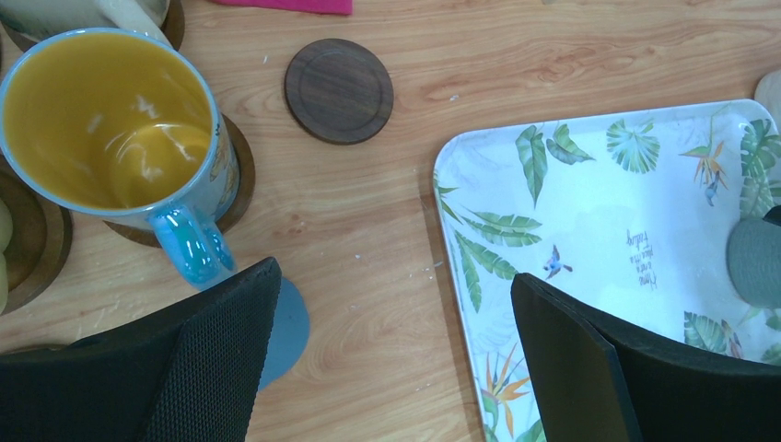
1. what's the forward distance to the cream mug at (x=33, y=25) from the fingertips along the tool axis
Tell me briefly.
Still 0.129 meters.
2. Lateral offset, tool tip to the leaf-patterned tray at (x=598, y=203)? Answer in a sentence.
That's 0.194 meters right.
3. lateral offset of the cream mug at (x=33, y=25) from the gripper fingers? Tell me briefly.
Roughly 0.194 meters left.
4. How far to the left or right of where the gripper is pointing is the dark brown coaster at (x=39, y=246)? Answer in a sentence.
That's 0.231 meters left.
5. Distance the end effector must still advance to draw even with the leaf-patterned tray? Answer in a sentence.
That'd be 0.189 meters.
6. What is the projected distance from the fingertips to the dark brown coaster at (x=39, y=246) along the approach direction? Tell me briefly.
0.066 meters along the approach axis.
